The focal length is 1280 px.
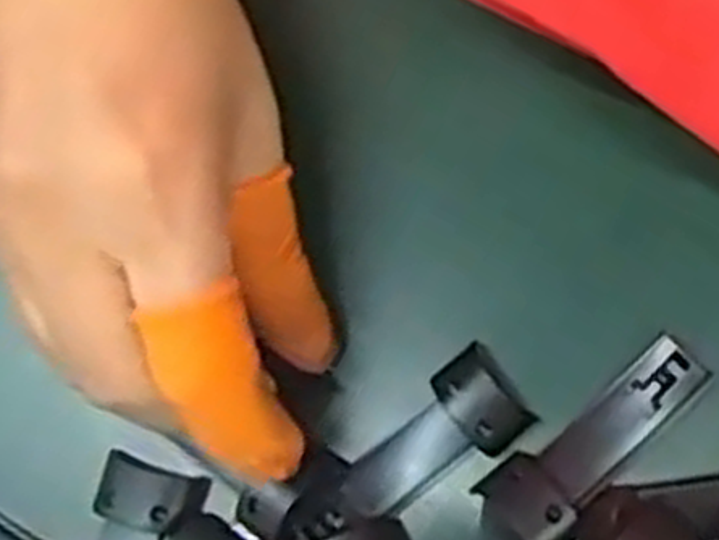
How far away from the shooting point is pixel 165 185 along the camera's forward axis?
0.862 ft

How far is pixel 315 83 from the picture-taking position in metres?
0.36

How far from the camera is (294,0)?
0.35 metres

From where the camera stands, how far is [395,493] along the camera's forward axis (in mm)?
320

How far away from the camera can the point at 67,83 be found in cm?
26.6

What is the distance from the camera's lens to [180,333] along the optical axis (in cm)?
26.7

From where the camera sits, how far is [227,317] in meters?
0.27

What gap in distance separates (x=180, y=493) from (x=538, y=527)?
89 millimetres

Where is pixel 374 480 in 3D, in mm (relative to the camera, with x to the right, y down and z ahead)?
(5, 51, 320)

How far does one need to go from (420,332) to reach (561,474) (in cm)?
7.4

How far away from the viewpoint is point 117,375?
0.919 feet

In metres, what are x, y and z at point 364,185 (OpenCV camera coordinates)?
(0.002, -0.024, 0.364)

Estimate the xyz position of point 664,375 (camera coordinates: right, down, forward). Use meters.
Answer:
(0.075, 0.026, 0.308)

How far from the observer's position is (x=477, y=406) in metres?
0.32
